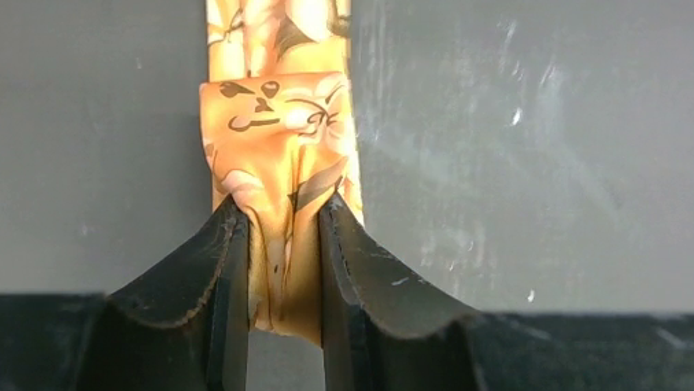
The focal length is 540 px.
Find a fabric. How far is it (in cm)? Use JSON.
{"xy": [273, 99], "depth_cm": 13.7}
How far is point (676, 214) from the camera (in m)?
0.162
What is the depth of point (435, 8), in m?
0.171
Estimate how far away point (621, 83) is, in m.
0.167
